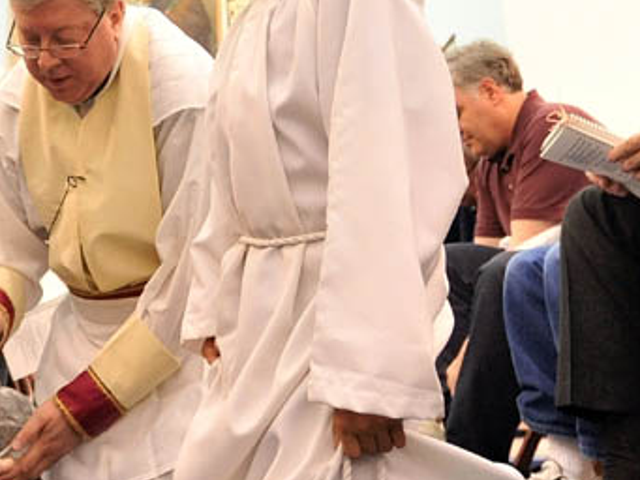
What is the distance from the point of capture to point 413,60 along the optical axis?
2215 millimetres

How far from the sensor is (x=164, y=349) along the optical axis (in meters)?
2.80

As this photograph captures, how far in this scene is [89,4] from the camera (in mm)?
2844

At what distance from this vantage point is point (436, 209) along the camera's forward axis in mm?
2170

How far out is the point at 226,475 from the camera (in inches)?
88.4

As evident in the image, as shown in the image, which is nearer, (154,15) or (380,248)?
(380,248)

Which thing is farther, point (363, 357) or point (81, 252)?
point (81, 252)

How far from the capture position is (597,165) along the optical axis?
102 inches

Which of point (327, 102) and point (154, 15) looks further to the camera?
point (154, 15)

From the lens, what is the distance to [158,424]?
2.87 meters

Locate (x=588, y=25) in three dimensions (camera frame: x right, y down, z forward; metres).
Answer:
(1.39, -1.12, 7.53)

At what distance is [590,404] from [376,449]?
648mm

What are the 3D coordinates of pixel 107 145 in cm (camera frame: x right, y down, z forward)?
(-44, -20, 294)

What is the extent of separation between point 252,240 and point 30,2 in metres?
0.84

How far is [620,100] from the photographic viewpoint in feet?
23.8

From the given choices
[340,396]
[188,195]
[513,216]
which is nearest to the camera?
[340,396]

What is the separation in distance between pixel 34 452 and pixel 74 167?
61cm

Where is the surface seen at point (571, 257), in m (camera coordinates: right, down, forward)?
(0.46, 0.03, 2.67)

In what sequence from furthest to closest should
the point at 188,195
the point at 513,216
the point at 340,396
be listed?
the point at 513,216 > the point at 188,195 > the point at 340,396

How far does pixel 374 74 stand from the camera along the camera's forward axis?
213cm

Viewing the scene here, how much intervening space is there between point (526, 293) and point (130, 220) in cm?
103

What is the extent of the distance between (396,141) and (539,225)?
211 centimetres

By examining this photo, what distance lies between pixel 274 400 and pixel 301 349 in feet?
0.29
